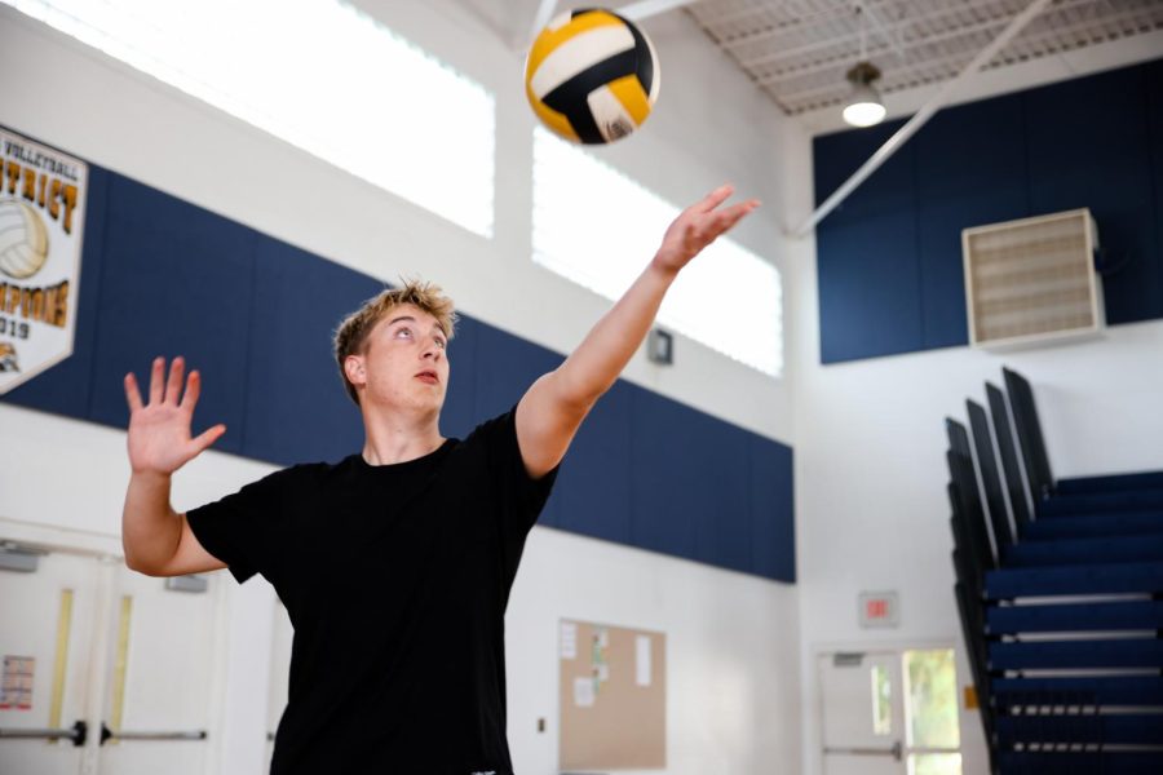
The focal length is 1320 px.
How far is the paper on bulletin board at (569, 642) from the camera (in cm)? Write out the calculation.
Edges: (568, 622), (568, 659)
True size ≈ 27.9 cm
Apparent size = 659 - 622 = 37 px
Distance = focal length * true size / apparent size = 1320 * 27.9 / 37 = 995.4 cm
